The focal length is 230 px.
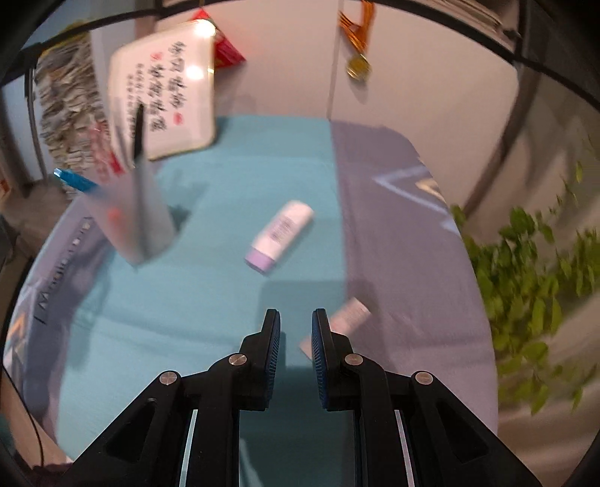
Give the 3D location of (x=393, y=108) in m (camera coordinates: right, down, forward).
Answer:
(0.253, -0.392, 0.486)

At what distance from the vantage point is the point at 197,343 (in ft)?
0.490

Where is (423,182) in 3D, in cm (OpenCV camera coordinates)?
(18.1, -10.6, 28.6)

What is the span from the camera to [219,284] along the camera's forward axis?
0.180 metres

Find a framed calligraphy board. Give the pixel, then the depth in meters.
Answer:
(165, 90), 0.246 meters

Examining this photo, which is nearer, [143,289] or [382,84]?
[143,289]

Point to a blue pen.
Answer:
(75,182)

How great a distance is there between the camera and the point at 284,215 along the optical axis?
0.205 metres

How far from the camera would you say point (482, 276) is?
297 mm

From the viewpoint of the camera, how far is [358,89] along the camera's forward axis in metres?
0.465

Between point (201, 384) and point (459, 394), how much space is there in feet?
0.604

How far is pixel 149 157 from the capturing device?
0.293 meters

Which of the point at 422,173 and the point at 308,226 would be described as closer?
the point at 308,226

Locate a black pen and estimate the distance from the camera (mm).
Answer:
[138,135], 123 mm

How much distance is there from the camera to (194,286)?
17.8cm

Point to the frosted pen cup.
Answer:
(131, 225)

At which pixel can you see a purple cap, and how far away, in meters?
(260, 260), 0.184 meters

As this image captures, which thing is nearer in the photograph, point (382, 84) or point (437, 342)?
point (437, 342)

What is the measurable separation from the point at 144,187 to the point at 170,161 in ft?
0.632

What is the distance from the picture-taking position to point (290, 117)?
0.399 meters

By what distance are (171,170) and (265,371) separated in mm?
311

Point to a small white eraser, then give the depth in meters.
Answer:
(345, 318), 0.158 meters

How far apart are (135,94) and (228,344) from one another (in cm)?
39.8
